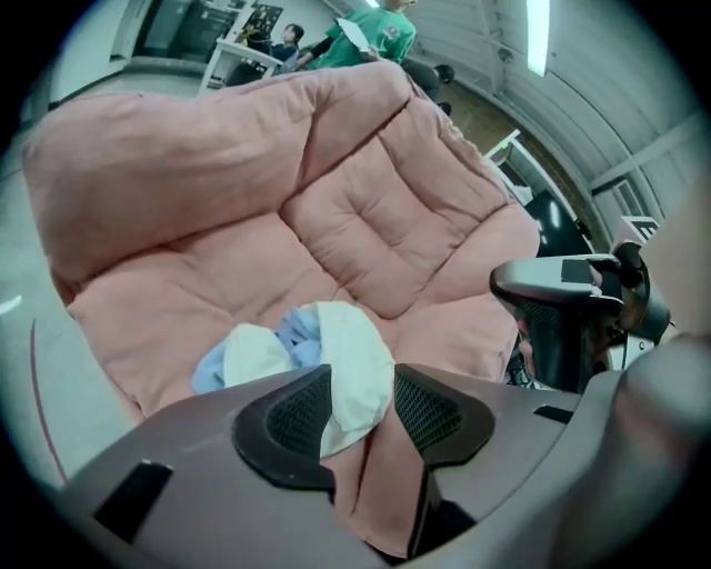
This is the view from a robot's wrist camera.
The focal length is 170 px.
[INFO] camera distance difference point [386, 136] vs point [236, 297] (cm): 11.0
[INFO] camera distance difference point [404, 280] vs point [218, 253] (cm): 17.6
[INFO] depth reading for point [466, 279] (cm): 32.3
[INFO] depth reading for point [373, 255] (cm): 36.8
